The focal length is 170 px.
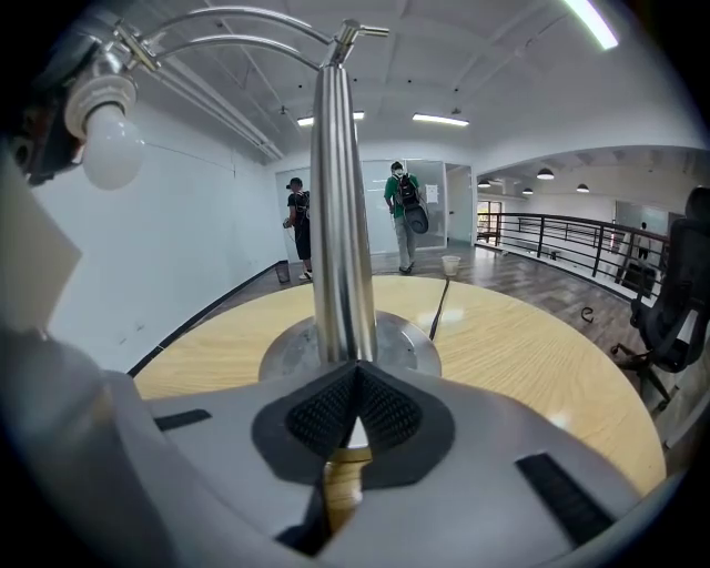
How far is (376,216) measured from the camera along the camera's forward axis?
13.398ft

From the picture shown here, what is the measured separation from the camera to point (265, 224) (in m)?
3.546

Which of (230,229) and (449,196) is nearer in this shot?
(230,229)

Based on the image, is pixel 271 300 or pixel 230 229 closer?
pixel 271 300

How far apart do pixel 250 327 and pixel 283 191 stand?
4.503 metres

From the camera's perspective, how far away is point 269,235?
12.091 feet

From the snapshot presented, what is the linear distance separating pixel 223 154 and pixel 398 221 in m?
3.200

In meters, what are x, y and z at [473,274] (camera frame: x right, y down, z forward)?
(1.777, -0.071, 2.247)

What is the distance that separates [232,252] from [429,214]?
449.2 cm

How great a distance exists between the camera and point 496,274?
6.950 ft

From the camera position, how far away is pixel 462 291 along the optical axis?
289mm

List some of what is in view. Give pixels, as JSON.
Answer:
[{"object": "white bulb", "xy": [112, 145]}]

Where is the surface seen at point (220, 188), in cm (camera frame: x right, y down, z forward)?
(-219.9, -147.7, 206.7)

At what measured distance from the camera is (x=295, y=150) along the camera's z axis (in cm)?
337.3

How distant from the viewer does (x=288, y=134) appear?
10.339ft

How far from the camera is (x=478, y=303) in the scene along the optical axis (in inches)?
9.38

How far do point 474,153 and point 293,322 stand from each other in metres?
5.815
